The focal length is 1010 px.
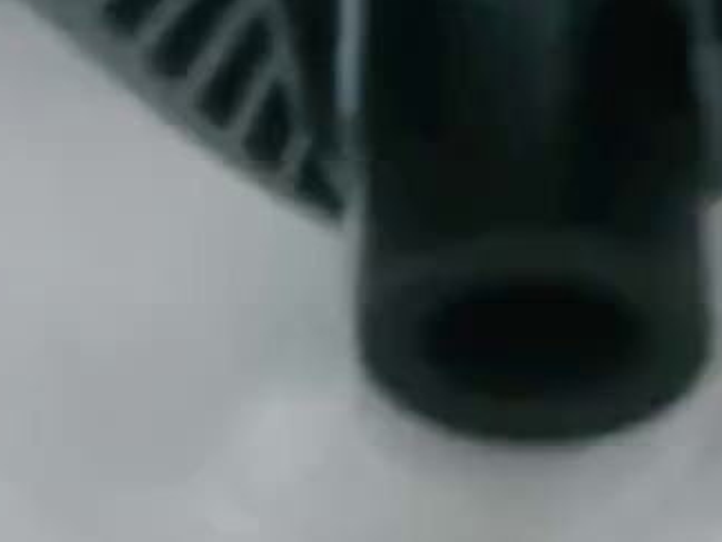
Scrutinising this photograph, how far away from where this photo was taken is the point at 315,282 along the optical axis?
0.124 metres

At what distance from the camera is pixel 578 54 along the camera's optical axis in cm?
8.3

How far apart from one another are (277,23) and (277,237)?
41 mm

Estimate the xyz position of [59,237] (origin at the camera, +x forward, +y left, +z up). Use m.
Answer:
(0.125, 0.036, 0.004)

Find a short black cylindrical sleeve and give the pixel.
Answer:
[533, 317]

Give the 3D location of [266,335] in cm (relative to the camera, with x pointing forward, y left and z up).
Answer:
(12.8, 1.2, -0.8)

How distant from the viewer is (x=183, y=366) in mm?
131

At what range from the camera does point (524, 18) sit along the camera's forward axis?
0.275ft

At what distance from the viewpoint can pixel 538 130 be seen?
82 mm

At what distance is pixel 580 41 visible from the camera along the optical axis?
83mm

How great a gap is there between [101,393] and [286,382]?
0.025m

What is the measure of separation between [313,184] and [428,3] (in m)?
0.021

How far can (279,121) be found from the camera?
9.2cm

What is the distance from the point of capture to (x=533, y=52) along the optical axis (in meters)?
0.083
